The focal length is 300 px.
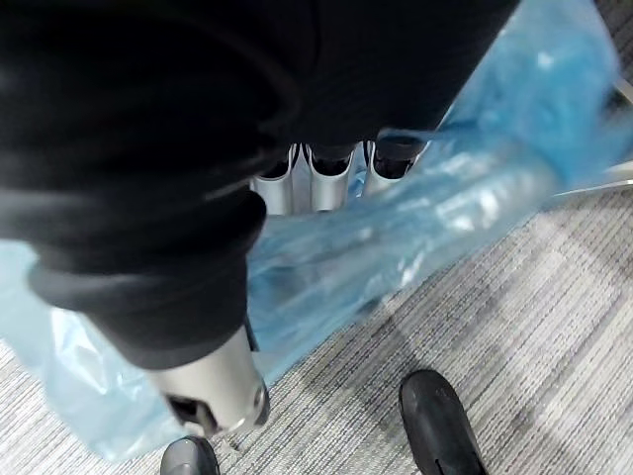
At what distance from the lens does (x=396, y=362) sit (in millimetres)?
422

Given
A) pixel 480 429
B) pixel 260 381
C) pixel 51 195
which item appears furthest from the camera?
pixel 480 429

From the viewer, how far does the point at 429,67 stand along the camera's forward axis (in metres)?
0.061

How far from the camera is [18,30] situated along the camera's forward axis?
0.032 metres

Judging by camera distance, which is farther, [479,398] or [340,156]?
[479,398]

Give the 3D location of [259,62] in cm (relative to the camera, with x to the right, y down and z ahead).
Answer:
(-0.8, -3.1, 5.0)

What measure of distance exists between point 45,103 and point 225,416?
79 mm

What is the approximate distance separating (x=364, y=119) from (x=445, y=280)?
42.3 cm

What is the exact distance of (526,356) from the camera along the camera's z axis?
41.6 cm

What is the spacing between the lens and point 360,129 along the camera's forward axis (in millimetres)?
74

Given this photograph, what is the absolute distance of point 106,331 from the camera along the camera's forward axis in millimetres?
61

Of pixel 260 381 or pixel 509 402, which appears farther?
pixel 509 402

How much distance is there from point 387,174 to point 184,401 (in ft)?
0.318

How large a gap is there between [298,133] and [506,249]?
47.5cm

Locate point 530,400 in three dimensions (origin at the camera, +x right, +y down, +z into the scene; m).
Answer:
(0.305, 0.207, 0.408)

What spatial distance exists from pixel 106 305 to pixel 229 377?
0.119ft

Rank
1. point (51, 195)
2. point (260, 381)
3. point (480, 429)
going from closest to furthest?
1. point (51, 195)
2. point (260, 381)
3. point (480, 429)

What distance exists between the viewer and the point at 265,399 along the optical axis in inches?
3.84

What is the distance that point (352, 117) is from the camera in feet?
0.230

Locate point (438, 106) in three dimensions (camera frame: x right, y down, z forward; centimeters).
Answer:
(3.1, -3.4, 7.0)

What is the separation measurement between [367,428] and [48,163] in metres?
0.463

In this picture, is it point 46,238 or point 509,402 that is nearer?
point 46,238

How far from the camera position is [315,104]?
0.210ft
